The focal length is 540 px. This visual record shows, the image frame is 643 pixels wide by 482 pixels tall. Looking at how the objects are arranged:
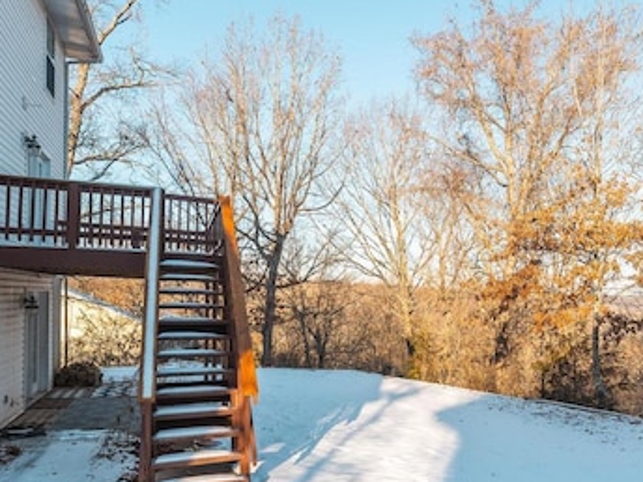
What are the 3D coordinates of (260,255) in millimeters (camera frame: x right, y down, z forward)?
(-1839, 482, 18509)

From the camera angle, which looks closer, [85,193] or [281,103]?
[85,193]

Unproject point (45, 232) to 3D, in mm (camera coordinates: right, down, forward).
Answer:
(-3350, -83, 7659)

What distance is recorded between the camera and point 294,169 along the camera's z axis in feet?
60.0

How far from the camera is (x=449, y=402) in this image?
10.9 metres

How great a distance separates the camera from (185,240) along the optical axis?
937cm

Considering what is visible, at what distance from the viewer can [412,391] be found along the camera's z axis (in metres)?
11.9

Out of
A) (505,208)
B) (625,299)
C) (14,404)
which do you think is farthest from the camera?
(505,208)

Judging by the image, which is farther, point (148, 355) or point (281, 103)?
point (281, 103)

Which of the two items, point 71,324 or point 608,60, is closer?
point 608,60

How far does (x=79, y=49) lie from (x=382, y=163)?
9.56 meters

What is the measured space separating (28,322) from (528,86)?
12990mm

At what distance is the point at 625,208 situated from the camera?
1133 cm

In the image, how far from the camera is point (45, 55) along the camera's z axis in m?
11.3

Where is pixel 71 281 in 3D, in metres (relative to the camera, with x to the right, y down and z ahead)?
(-10.02, 1.73, 25.02)

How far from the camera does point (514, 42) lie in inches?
589

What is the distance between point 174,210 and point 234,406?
504 centimetres

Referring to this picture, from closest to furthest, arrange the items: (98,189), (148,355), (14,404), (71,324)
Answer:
1. (148,355)
2. (98,189)
3. (14,404)
4. (71,324)

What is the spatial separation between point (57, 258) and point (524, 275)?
30.9 ft

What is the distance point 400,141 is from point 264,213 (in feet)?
17.1

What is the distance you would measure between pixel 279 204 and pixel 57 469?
40.5 ft

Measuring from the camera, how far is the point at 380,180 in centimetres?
1923

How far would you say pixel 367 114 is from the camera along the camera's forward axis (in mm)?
19403
